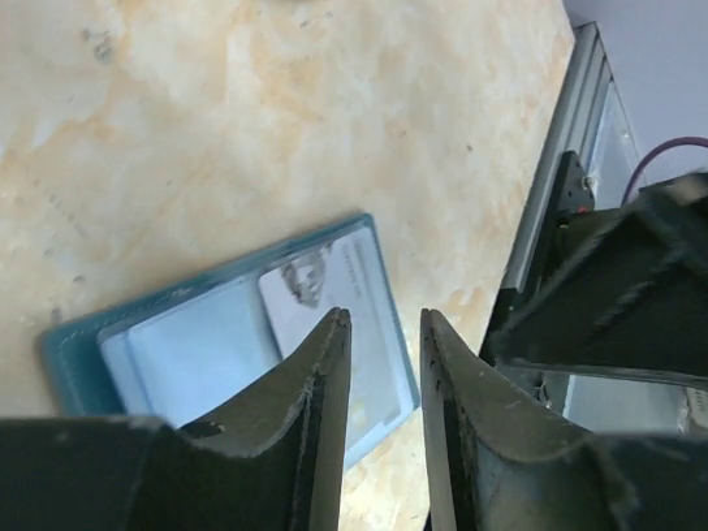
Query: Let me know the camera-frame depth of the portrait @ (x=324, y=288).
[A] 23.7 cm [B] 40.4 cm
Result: A
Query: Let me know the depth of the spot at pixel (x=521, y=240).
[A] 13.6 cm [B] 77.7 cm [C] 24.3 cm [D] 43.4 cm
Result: D
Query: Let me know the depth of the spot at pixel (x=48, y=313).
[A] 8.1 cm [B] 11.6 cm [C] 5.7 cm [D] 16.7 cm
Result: D
